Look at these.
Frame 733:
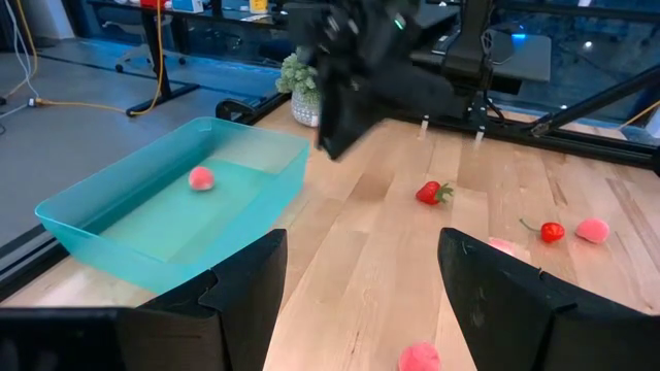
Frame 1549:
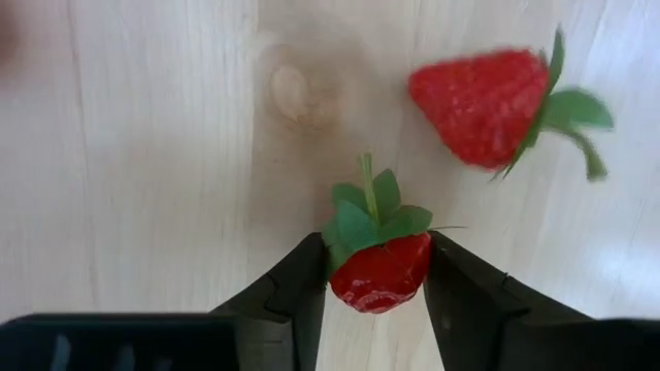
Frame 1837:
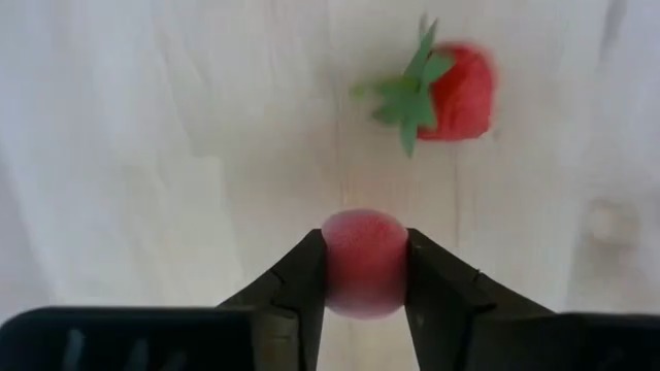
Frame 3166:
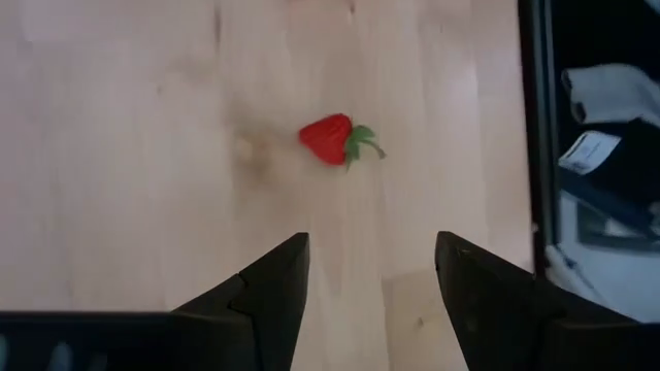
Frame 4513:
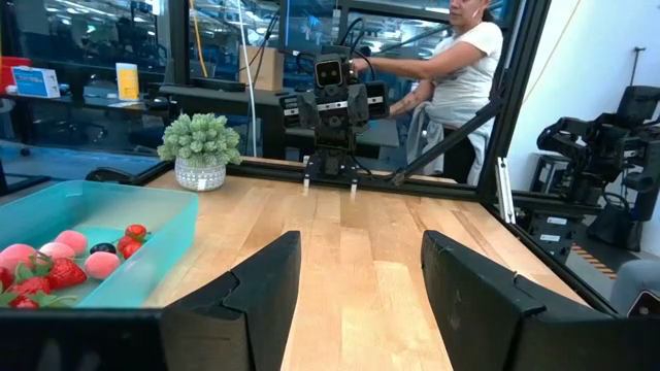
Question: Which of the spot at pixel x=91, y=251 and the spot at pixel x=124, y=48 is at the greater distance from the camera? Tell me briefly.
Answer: The farther one is the spot at pixel x=124, y=48.

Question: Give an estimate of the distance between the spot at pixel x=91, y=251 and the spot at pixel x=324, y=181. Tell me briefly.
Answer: Looks like 18.4 inches.

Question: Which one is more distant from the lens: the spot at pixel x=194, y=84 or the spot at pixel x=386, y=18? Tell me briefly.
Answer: Looks like the spot at pixel x=386, y=18.

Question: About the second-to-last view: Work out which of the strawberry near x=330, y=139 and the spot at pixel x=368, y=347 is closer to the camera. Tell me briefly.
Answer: Pretty sure it's the strawberry near x=330, y=139.

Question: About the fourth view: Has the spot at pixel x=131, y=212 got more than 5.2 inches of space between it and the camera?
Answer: Yes

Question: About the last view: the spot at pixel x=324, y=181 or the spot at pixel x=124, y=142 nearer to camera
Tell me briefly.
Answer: the spot at pixel x=324, y=181

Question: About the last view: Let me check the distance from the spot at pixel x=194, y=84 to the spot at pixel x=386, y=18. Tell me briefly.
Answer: They're about 68.8 inches apart.

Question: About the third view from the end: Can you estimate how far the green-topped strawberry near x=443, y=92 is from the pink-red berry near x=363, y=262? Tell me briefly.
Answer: Somewhere around 2.1 inches.

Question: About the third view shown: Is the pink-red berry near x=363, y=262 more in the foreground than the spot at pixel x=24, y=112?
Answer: Yes

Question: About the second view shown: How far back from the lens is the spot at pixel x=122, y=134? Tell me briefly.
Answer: That's 3.8 inches.

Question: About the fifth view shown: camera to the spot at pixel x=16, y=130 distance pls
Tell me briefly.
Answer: I'd say 132.9 inches.

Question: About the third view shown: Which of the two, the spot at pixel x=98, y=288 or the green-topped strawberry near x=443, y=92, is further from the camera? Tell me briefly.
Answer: My answer is the spot at pixel x=98, y=288.

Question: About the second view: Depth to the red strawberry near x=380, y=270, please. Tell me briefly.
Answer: It's 3.3 inches away.

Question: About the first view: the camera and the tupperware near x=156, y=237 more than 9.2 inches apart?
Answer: Yes

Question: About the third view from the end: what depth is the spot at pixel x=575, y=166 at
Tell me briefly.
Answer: 4.9 inches.

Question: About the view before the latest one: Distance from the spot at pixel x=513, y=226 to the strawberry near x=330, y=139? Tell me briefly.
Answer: Roughly 6.9 inches.

